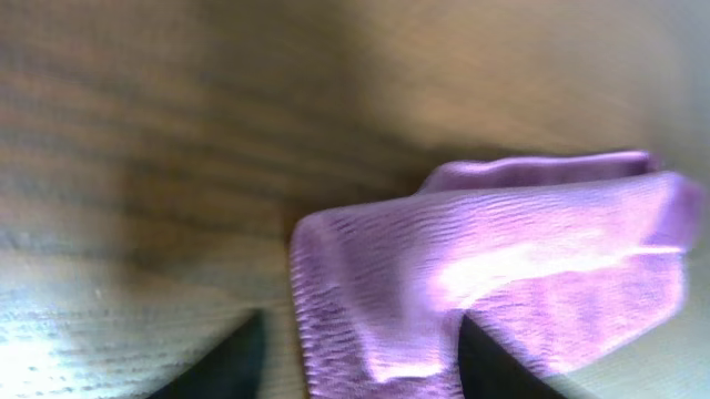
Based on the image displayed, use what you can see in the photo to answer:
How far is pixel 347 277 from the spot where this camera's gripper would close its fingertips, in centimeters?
2.9

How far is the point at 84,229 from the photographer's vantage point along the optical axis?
0.105 meters

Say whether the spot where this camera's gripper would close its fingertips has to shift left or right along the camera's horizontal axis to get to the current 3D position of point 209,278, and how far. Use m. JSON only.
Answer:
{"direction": "left", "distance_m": 0.050}

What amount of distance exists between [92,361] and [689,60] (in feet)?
1.445

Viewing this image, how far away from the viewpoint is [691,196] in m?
0.270

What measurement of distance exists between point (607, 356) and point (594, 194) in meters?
0.145

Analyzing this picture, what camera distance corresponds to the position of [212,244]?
12.3 centimetres

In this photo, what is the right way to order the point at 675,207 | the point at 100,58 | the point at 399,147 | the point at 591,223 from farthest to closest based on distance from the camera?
the point at 675,207 > the point at 591,223 > the point at 399,147 > the point at 100,58

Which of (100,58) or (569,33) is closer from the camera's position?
(100,58)

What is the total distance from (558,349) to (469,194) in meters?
0.126

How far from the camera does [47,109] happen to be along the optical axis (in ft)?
0.326

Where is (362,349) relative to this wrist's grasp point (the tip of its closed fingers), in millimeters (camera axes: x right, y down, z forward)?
(3, 18, 29)

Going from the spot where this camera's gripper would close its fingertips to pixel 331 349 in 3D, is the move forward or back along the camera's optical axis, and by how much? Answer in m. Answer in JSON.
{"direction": "forward", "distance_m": 0.029}

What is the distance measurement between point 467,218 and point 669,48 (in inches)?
10.97

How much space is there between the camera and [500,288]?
17.5cm

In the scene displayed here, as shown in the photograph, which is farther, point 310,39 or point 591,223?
point 591,223

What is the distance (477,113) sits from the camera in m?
0.182

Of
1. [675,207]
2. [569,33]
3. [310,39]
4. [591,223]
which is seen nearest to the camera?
[310,39]

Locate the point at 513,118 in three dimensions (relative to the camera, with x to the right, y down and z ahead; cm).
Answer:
(8.5, -4.5, 19.5)

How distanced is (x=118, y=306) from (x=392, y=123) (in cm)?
12.0

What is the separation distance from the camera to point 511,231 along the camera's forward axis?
0.156 m

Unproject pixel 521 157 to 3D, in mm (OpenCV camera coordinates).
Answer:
(90, -23, 196)

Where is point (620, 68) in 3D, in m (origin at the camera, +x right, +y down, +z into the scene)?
(0.183, -0.092, 0.248)

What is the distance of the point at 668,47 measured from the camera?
28.1 centimetres

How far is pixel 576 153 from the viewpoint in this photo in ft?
0.741

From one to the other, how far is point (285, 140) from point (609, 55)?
235 mm

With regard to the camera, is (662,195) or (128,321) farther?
(662,195)
